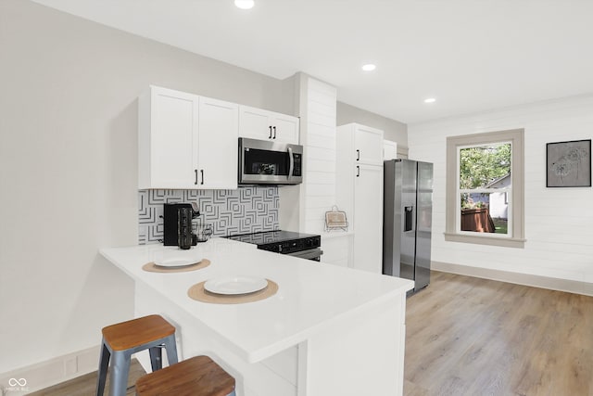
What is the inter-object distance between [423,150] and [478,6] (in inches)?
144

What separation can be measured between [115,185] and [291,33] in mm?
1876

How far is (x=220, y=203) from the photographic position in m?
3.02

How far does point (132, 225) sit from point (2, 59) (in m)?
1.35

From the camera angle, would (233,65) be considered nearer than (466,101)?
Yes

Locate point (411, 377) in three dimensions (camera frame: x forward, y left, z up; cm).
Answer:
(227, -84, -131)

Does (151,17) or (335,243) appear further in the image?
(335,243)

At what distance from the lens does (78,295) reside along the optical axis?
2293 millimetres

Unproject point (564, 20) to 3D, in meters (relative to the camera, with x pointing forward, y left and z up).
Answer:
(2.41, -2.07, 1.37)

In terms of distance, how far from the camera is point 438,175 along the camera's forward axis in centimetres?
552

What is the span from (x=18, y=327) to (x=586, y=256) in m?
6.08

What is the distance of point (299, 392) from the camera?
39.8 inches

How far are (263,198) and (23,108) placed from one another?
6.73 ft

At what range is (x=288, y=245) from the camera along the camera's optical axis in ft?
9.16

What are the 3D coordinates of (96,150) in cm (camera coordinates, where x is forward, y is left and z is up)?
(237, 151, 36)

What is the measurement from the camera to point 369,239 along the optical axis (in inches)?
153

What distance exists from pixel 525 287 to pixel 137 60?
555 cm

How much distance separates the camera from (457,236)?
17.3 feet

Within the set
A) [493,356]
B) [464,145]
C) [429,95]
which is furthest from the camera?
[464,145]

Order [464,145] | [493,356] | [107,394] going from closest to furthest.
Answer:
[107,394] → [493,356] → [464,145]

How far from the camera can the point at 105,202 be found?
7.89 feet

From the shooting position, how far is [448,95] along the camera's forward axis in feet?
13.8

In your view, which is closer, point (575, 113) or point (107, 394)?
point (107, 394)
